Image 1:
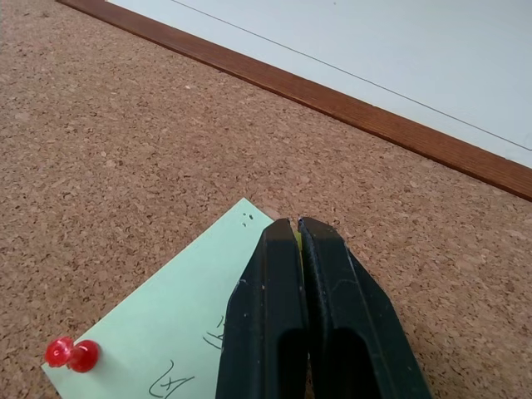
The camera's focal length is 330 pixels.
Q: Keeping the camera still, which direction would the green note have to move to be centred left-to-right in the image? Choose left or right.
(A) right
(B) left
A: (A) right
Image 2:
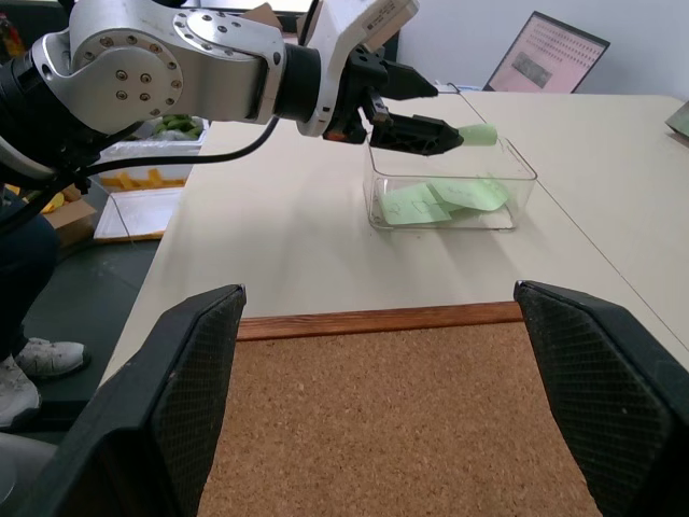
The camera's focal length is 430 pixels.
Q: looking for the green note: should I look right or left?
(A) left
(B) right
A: (B) right
